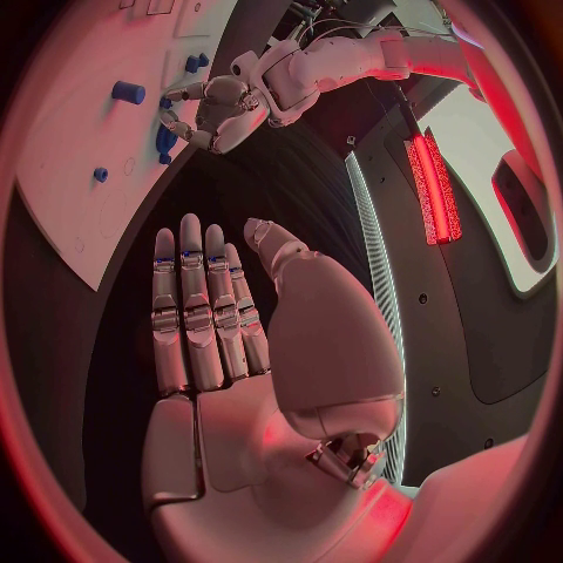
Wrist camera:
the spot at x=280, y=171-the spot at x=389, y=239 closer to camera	spot at x=280, y=171
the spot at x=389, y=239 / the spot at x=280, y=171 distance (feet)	6
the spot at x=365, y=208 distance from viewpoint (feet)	8
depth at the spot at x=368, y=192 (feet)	8
